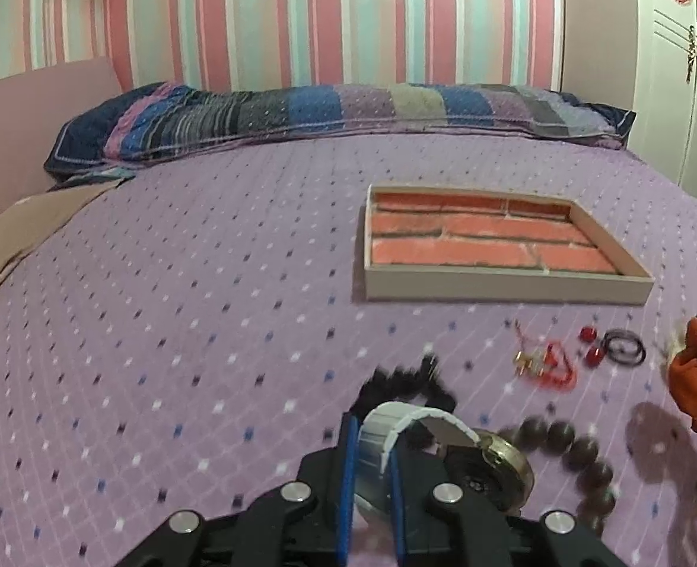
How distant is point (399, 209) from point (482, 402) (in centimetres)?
35.2

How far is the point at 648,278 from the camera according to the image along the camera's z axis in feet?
1.031

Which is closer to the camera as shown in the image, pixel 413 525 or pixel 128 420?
pixel 413 525

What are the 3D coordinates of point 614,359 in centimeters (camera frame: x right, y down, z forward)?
(23.5, 6.1, 25.5)

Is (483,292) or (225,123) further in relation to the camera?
(225,123)

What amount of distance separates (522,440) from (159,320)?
34.5cm

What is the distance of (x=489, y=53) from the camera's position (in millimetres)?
1464

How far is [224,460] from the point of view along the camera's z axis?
208 mm

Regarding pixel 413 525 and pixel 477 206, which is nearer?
pixel 413 525

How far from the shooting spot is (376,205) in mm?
543

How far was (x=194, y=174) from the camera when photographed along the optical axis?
0.840 metres

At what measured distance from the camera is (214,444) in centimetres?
21.8

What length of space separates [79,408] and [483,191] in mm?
575

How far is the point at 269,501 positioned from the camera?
6.6 cm

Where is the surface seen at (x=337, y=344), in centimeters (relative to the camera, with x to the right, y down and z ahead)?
(-0.9, 5.0, 30.2)

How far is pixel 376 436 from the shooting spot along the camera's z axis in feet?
0.348

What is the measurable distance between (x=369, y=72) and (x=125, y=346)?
1666 mm

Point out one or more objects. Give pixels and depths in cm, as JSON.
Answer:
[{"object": "wristwatch", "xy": [493, 462], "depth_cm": 11.4}, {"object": "long patterned pillow", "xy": [333, 114], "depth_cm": 105.8}]
